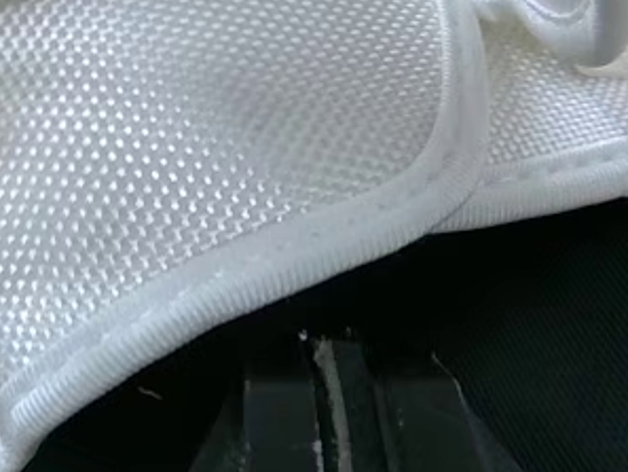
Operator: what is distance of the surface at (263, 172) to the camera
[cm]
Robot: 9.1 centimetres
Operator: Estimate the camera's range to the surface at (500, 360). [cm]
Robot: 10.5 centimetres
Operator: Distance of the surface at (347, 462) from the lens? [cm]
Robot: 6.6 centimetres
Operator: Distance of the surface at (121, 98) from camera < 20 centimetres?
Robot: yes
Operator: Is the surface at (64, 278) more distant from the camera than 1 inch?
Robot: yes
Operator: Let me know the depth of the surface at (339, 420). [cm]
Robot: 7.0 centimetres
